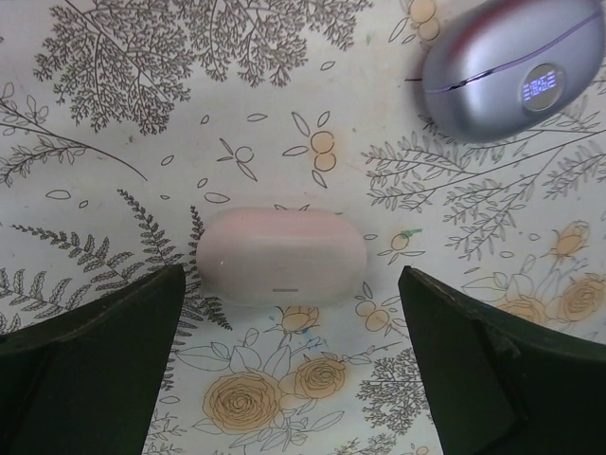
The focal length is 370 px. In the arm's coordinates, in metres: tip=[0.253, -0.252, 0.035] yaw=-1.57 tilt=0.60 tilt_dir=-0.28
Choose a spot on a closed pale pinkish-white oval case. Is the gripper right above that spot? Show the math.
Closed pale pinkish-white oval case: at (282, 254)
Going straight down, the gripper lands at: (292, 275)
Offset right in the picture ≈ -0.005 m
Offset up in the picture ≈ 0.011 m
Picture right, in the arm's axes = (cos(yaw), sin(yaw)) = (cos(-1.57), sin(-1.57)) = (0.001, -1.000)
Picture up, in the arm's axes = (-sin(yaw), cos(yaw)) = (1.000, 0.001)
Move = offset right * picture right + offset up * picture up = -0.005 * (0.001, -1.000) + 0.011 * (1.000, 0.001) = (0.011, 0.005) m
Target = tip + move = (0.253, -0.252) + (0.011, 0.005) = (0.264, -0.247) m
Distance to move = sqrt(0.011^2 + 0.005^2) = 0.012 m
Lined up (within 0.02 m)? 0.012 < 0.02, so yes
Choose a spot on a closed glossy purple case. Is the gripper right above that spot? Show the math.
Closed glossy purple case: at (511, 66)
Going straight down, the gripper lands at: (292, 275)
Offset right in the picture ≈ 0.071 m
Offset up in the picture ≈ 0.078 m
Picture right, in the arm's axes = (cos(yaw), sin(yaw)) = (cos(-1.57), sin(-1.57)) = (0.001, -1.000)
Picture up, in the arm's axes = (-sin(yaw), cos(yaw)) = (1.000, 0.001)
Move = offset right * picture right + offset up * picture up = 0.071 * (0.001, -1.000) + 0.078 * (1.000, 0.001) = (0.078, -0.071) m
Target = tip + move = (0.253, -0.252) + (0.078, -0.071) = (0.331, -0.323) m
Distance to move = sqrt(0.078^2 + (-0.071)^2) = 0.105 m
Lined up (within 0.02 m)? 0.105 >= 0.02, so no
